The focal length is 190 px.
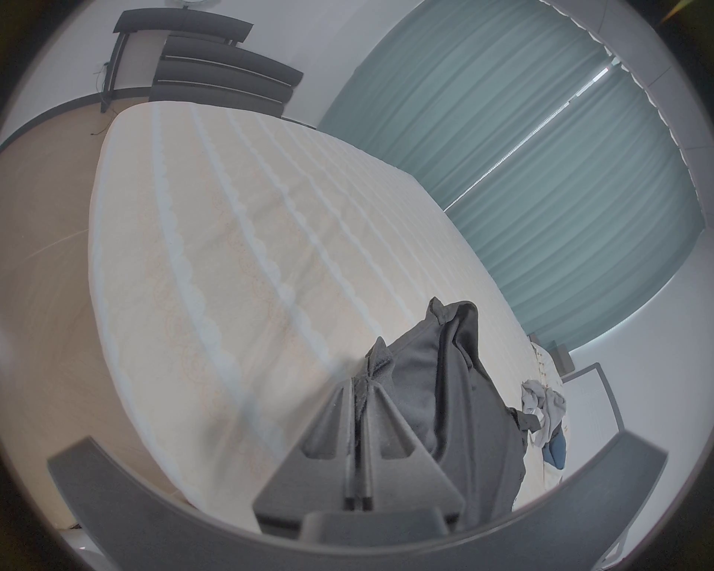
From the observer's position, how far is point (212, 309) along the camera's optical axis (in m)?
0.126

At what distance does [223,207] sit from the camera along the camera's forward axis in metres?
0.174

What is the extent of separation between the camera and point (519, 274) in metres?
1.224

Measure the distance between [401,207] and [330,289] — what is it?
17.72 inches

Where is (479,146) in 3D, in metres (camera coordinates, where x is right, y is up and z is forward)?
(0.919, 1.026, 1.080)

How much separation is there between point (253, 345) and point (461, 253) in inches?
34.18

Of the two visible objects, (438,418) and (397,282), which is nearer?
(438,418)

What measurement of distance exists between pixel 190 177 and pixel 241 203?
0.235ft

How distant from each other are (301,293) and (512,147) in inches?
67.82

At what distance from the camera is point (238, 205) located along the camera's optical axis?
0.616ft

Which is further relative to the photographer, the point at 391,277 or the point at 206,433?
the point at 391,277

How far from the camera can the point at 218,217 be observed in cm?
16.5

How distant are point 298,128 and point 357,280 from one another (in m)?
0.490

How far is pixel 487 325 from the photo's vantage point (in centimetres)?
50.3

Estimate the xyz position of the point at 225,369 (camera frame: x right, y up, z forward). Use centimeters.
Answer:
(-9.1, -5.9, 11.2)

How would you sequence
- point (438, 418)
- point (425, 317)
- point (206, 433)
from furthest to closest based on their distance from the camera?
point (425, 317) → point (438, 418) → point (206, 433)

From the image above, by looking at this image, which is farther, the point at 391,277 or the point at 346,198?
the point at 346,198

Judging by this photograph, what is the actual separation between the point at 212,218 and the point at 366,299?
19.3 centimetres

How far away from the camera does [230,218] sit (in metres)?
0.173

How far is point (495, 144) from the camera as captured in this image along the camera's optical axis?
1.011 metres

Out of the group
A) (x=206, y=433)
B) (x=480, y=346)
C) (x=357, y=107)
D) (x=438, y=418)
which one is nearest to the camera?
(x=206, y=433)

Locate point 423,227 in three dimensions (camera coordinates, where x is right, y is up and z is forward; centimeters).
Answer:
(21.7, 18.4, 58.1)

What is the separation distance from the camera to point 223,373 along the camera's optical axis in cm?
11.0
